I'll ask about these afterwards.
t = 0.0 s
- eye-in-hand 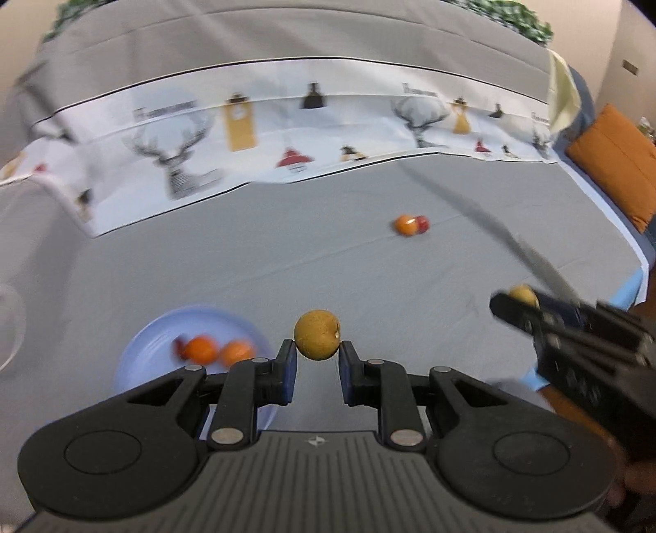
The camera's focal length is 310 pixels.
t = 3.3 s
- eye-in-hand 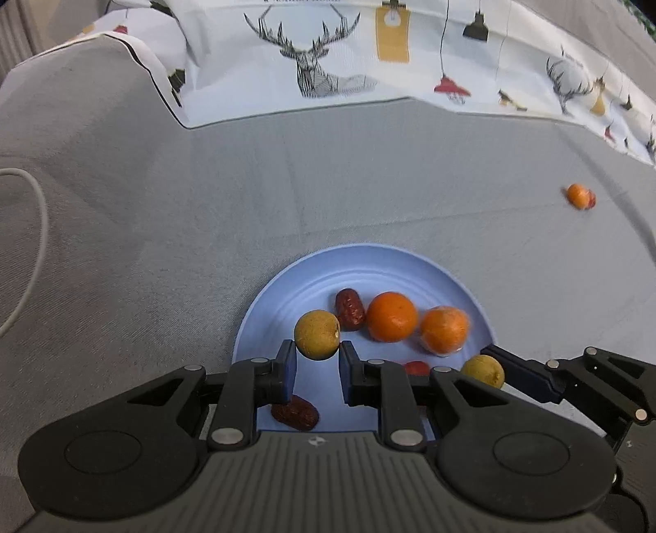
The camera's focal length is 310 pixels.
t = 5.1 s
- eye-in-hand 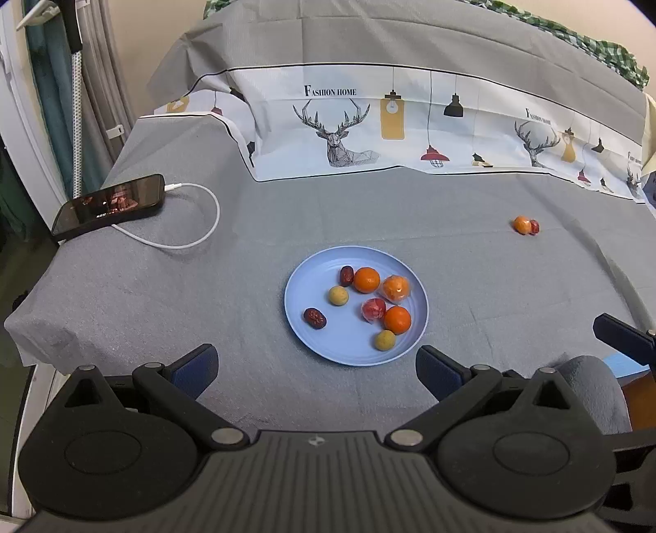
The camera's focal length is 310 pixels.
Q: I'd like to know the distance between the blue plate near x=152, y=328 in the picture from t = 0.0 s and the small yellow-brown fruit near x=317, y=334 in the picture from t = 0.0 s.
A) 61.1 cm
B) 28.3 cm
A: B
